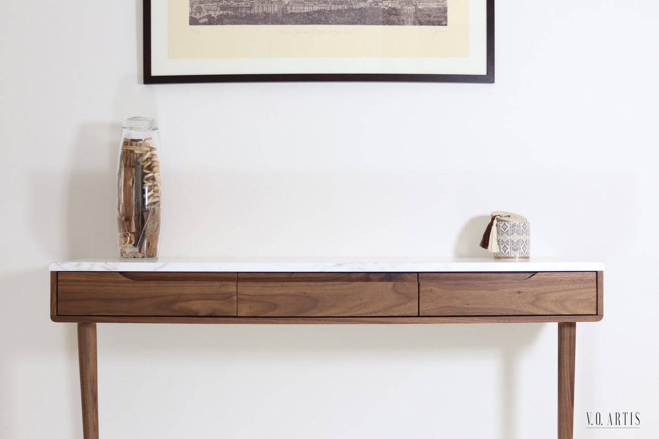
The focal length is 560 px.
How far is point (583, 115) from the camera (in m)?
1.486
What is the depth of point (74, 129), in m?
1.494
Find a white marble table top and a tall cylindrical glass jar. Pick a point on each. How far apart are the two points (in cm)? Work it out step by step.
White marble table top: at (329, 265), depth ~ 121.8 cm
Tall cylindrical glass jar: at (139, 190), depth ~ 131.3 cm
Difference across the image ~ 47.5 cm
Depth difference = 131.3 - 121.8 = 9.5 cm
Total distance = sqrt(difference across the image**2 + depth difference**2) = sqrt(47.5**2 + 9.5**2) = 48.4 cm
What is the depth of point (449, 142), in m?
1.489
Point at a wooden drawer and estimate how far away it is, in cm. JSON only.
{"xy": [508, 294], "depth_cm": 121.6}
